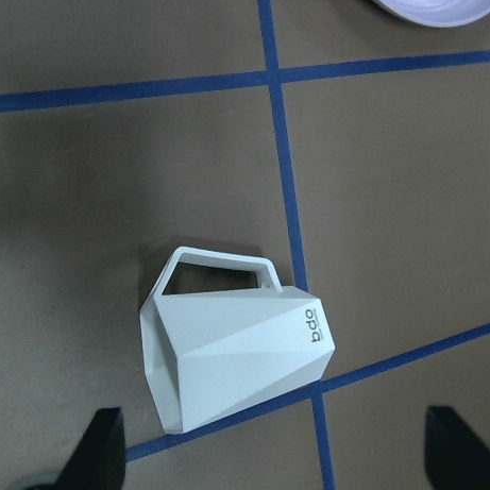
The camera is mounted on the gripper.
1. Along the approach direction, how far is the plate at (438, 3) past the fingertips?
Around 24.4 cm forward.
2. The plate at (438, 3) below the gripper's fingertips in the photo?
No.
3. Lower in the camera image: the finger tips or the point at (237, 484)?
In the camera image, the point at (237, 484) appears lower than the finger tips.
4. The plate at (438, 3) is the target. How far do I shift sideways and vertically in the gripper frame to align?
It's 14.3 cm to the right and 21.5 cm up in the gripper's frame.
